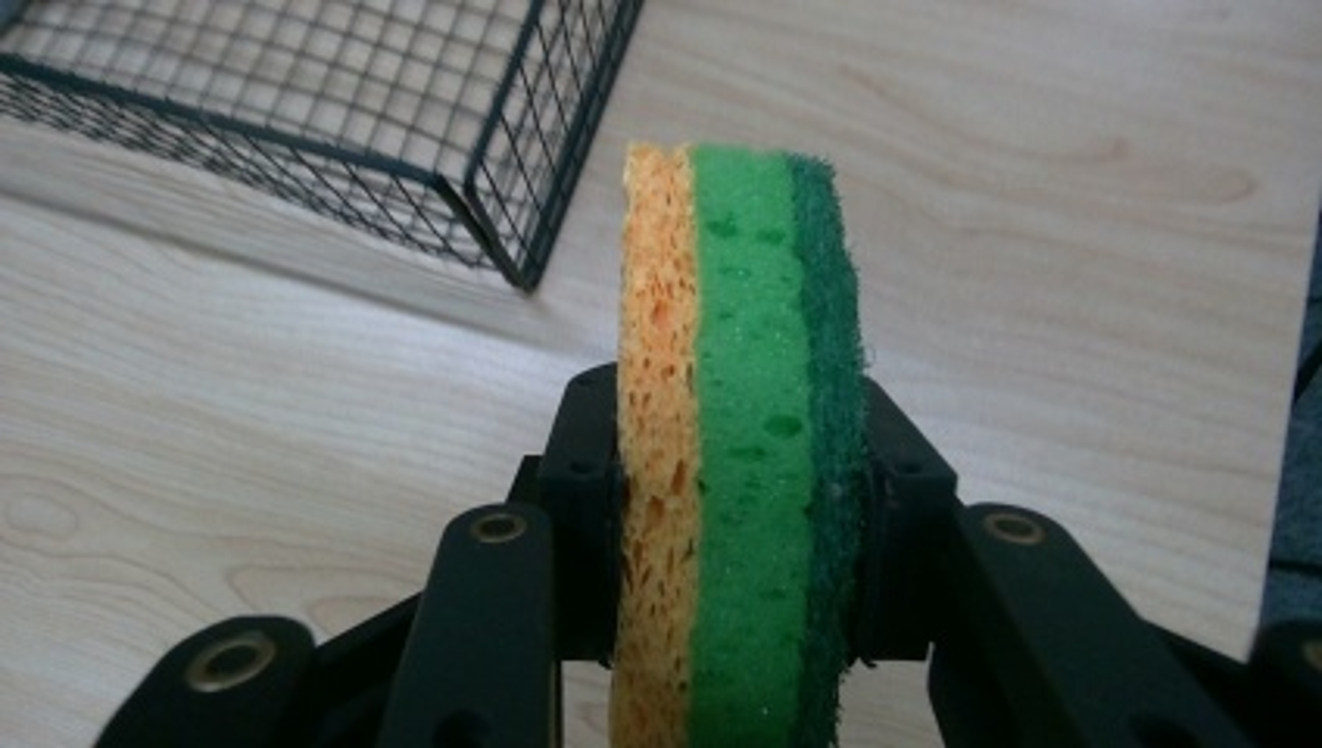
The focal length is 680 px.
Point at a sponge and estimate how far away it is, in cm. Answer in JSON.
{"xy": [740, 363], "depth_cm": 7.4}
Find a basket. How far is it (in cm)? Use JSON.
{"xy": [400, 113], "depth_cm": 23.6}
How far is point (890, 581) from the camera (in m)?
0.076
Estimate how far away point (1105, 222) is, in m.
0.218
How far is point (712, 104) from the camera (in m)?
0.233
